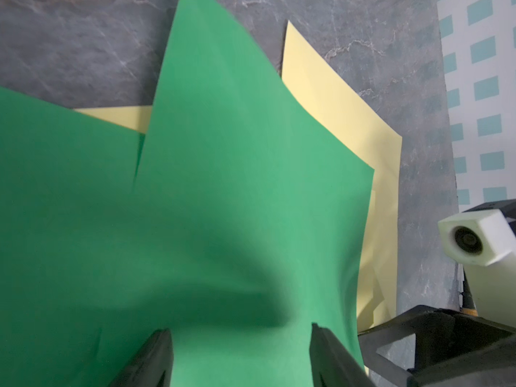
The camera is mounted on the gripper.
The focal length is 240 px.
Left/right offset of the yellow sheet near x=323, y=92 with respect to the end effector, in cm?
Maybe 6.2 cm to the right.

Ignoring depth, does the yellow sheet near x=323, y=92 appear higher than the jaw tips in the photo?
Yes.

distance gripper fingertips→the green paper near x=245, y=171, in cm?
About 7.2 cm from the green paper near x=245, y=171.

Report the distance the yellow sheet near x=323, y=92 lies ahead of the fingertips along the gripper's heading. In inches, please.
Approx. 5.0 in.

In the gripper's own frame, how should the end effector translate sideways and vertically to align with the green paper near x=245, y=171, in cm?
It's 0.5 cm to the right and 4.9 cm up in the gripper's frame.

